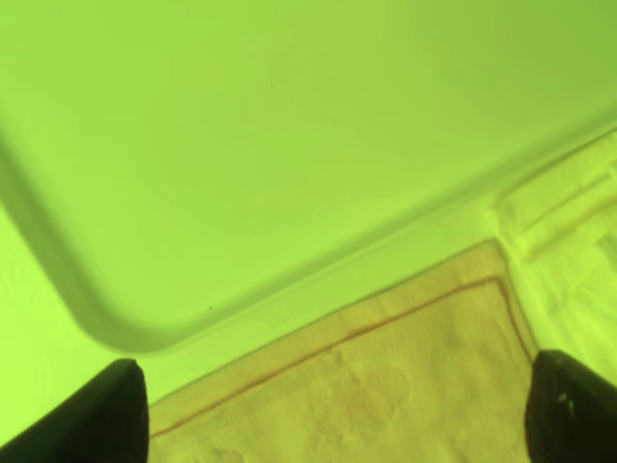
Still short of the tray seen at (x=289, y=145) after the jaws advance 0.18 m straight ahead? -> No
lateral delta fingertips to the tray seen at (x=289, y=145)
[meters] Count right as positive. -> -0.012
